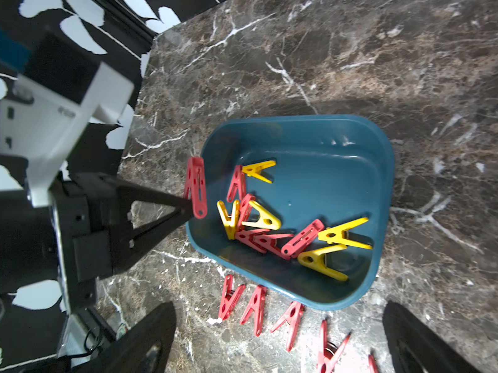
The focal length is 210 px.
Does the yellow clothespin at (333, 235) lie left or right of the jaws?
Right

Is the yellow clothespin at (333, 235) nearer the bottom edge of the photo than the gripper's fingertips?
No

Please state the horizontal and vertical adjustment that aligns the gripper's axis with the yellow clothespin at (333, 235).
6.3 cm to the right, then 6.1 cm down

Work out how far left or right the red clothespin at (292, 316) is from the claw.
1.6 cm to the right

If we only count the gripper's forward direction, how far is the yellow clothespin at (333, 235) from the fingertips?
13.2 cm

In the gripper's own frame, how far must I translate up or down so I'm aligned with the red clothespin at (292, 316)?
14.4 cm down

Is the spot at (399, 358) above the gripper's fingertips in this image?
No

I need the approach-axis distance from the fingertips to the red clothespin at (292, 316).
9.6 cm

